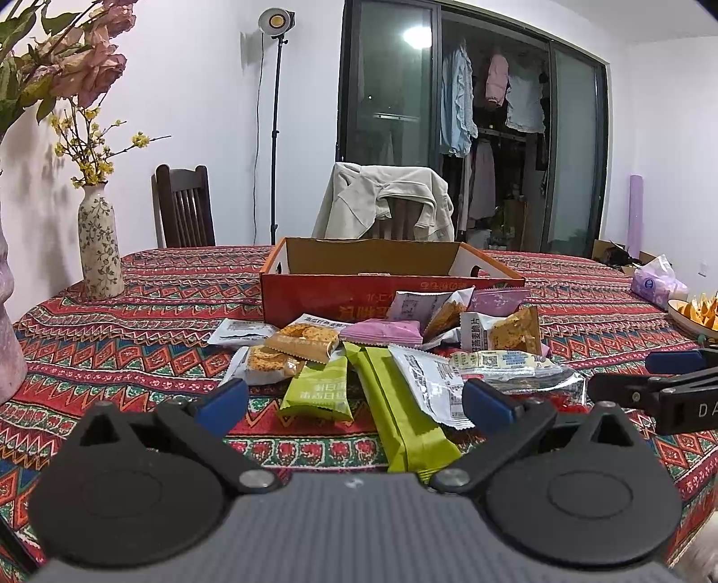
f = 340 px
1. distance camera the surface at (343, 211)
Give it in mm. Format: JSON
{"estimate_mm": 1326}
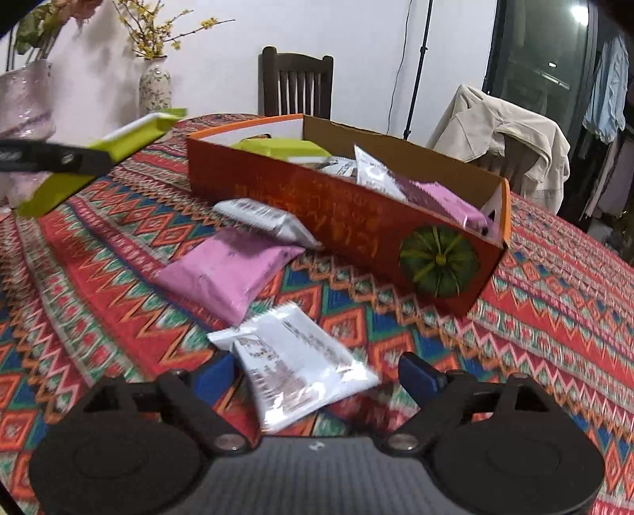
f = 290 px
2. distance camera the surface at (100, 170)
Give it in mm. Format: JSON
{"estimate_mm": 144}
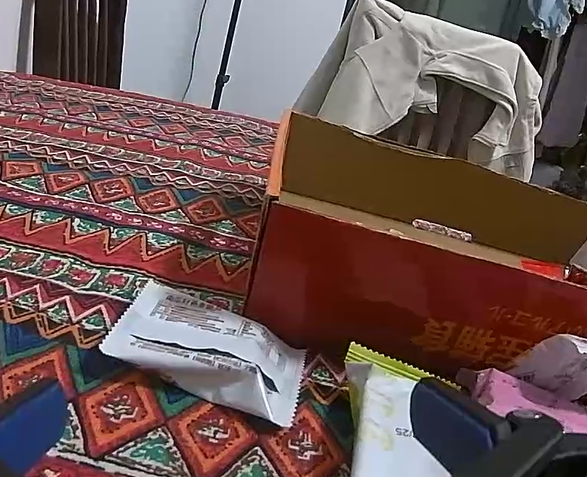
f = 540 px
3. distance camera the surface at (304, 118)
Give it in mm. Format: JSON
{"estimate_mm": 448}
